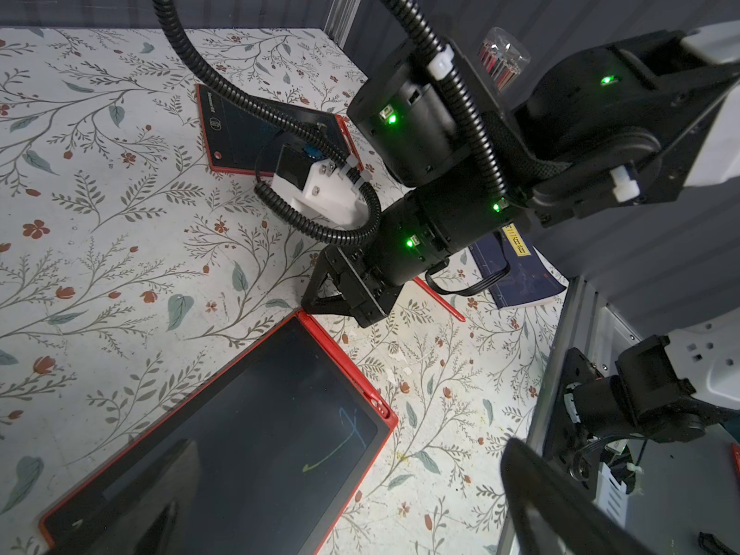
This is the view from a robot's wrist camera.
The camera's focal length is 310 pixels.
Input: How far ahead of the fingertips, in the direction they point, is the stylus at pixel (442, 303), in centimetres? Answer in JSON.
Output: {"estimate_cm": 29.3}
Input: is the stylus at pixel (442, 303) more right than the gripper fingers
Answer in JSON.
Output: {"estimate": true}
